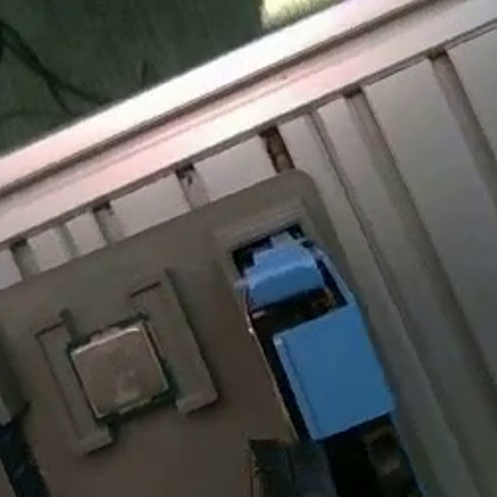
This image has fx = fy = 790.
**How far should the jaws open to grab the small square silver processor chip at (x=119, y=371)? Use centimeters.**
3.3 centimeters

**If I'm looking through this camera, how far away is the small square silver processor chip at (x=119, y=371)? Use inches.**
12.6 inches

